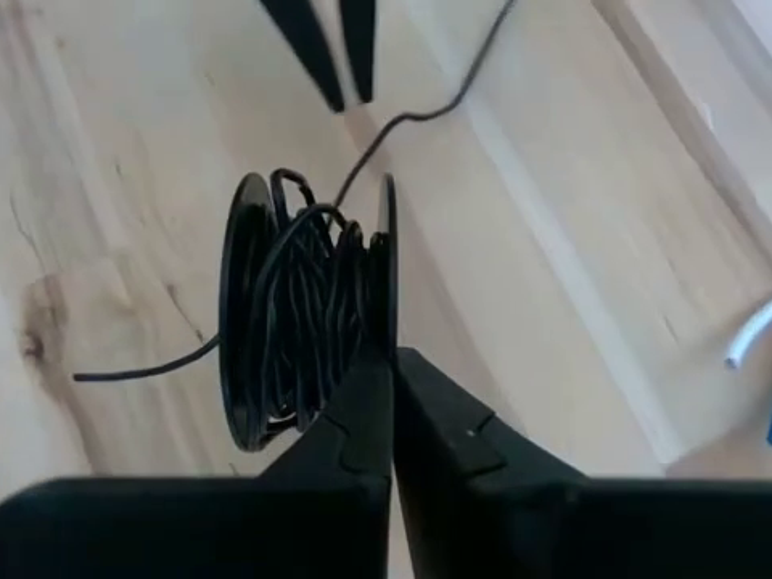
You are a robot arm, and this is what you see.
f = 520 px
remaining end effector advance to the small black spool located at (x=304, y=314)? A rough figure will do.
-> 14 millimeters
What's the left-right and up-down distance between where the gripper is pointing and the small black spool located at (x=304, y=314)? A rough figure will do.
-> 19 millimeters to the left and 7 millimeters up
